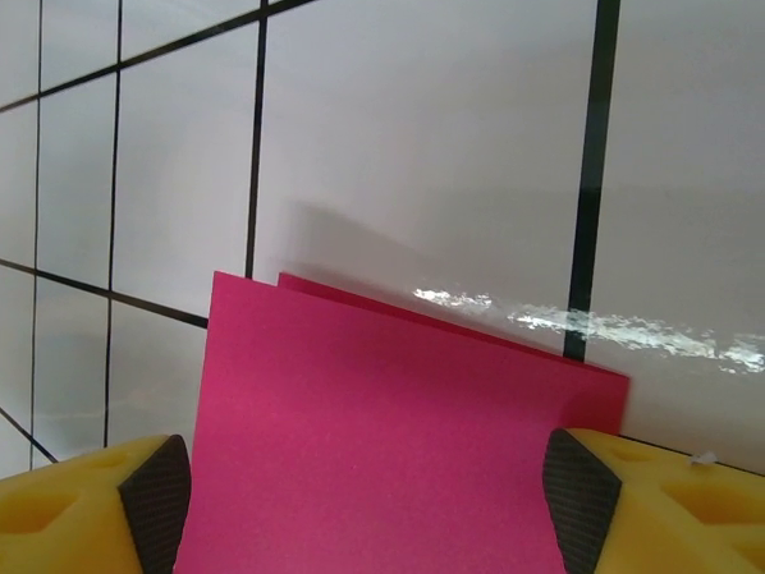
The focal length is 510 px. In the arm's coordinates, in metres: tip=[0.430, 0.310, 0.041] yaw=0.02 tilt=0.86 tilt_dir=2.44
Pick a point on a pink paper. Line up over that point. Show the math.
Pink paper: at (369, 442)
Where the gripper would land: (422, 438)
Error right in the image: about -0.014 m
Error up in the image: about -0.003 m
Image right, in the arm's axes = (cos(yaw), sin(yaw)) = (cos(0.02), sin(0.02)) = (1.000, 0.020)
Image up, in the arm's axes = (-sin(yaw), cos(yaw)) = (-0.020, 1.000)
Move = error right * image right + error up * image up = -0.014 * (1.000, 0.020) + (-0.003) * (-0.020, 1.000) = (-0.014, -0.003) m
Target = tip + move = (0.430, 0.310) + (-0.014, -0.003) = (0.416, 0.307) m
Distance to move = sqrt((-0.014)^2 + (-0.003)^2) = 0.014 m
Lined up before the move (within 0.02 m)? 0.014 < 0.02, so yes
